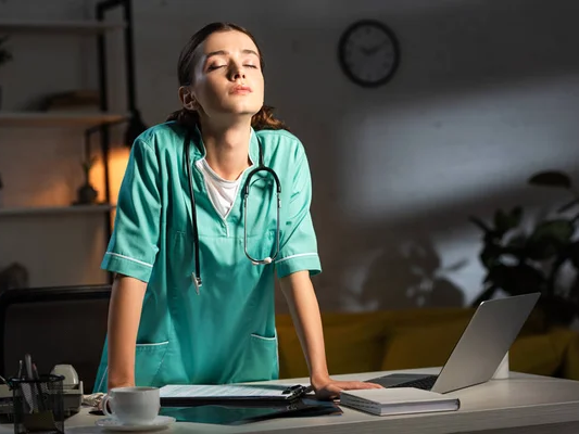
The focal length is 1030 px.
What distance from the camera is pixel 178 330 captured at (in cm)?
188

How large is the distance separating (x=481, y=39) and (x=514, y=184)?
74cm

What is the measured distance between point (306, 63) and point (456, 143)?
86 centimetres

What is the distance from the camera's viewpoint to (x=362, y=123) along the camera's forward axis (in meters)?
4.80

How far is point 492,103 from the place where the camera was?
5.08 m

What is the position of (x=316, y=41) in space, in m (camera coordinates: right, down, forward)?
(0.12, -0.81, 4.71)

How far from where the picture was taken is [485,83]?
507 centimetres

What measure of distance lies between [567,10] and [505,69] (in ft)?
1.55

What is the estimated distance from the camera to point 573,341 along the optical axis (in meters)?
3.89

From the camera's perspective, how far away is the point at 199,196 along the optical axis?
1821 mm

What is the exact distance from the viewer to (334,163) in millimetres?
4753

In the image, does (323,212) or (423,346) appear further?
(323,212)

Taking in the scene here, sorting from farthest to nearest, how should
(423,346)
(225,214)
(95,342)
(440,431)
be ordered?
(423,346) → (95,342) → (225,214) → (440,431)

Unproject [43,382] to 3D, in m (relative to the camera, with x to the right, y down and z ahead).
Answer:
(-0.35, 0.23, 1.44)

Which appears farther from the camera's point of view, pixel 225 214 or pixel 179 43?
pixel 179 43

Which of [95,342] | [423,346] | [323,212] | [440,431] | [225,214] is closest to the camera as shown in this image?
[440,431]

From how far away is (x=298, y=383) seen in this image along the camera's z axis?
1.90 metres

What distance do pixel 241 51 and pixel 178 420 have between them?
2.15ft

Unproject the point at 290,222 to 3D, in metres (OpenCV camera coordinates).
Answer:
(0.00, 0.01, 1.90)

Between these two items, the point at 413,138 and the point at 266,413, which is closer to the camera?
the point at 266,413

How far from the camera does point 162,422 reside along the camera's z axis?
4.71 feet

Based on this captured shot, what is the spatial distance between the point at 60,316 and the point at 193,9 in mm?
2493

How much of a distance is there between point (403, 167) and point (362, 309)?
0.70 m
